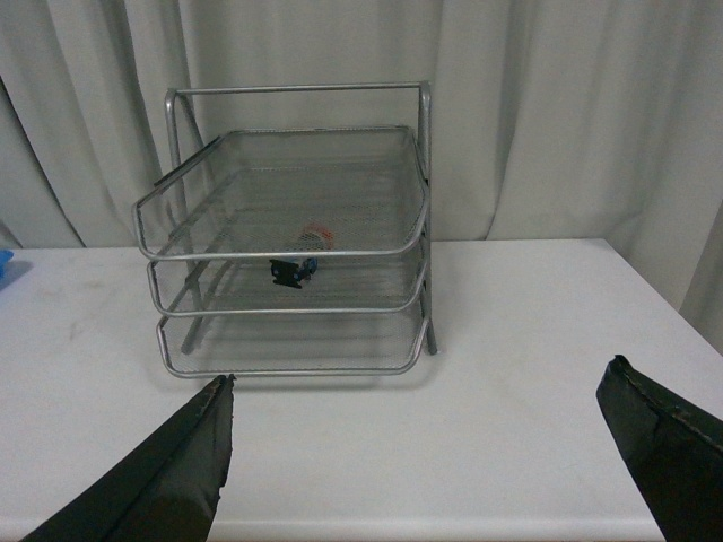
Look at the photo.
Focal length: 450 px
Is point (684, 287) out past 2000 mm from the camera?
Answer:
No.
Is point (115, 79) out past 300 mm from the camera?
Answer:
Yes.
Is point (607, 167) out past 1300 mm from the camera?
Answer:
No.
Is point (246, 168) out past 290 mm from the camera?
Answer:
Yes.
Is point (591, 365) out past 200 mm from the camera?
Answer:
Yes.
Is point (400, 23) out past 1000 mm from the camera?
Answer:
No.
